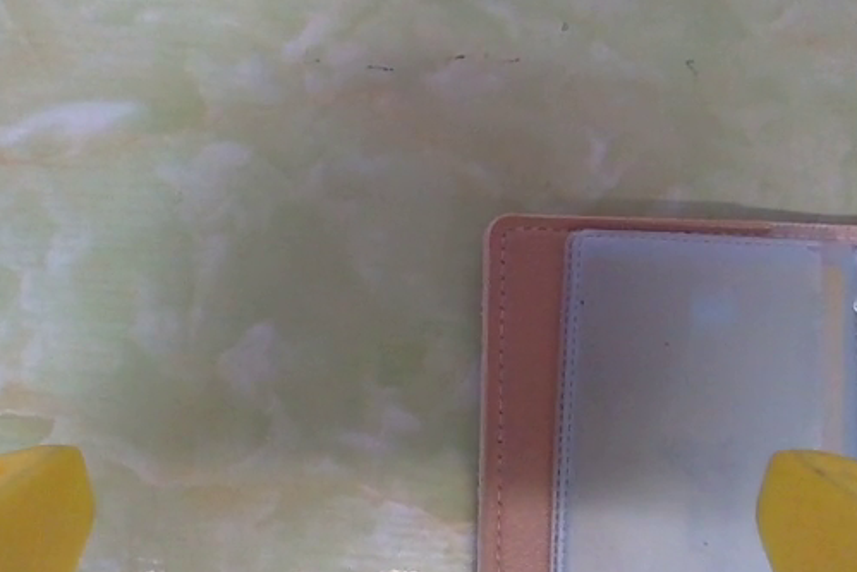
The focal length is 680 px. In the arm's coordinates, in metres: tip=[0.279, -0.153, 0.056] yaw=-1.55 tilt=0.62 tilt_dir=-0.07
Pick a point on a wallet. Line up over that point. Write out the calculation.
Wallet: at (665, 351)
Where the gripper would land: (409, 397)
Error right in the picture ≈ 0.050 m
Error up in the picture ≈ 0.010 m
Picture right, in the arm's axes = (cos(yaw), sin(yaw)) = (cos(-1.55), sin(-1.55)) = (0.021, -1.000)
Picture up, in the arm's axes = (-sin(yaw), cos(yaw)) = (1.000, 0.021)
Move = error right × picture right + error up × picture up = 0.050 × (0.021, -1.000) + 0.010 × (1.000, 0.021) = (0.011, -0.050) m
New position = tip + move = (0.279, -0.153) + (0.011, -0.050) = (0.290, -0.203) m
Distance to move = √(0.011² + (-0.050)²) = 0.051 m
Lined up already (within 0.02 m)? 0.051 ≥ 0.02, so no
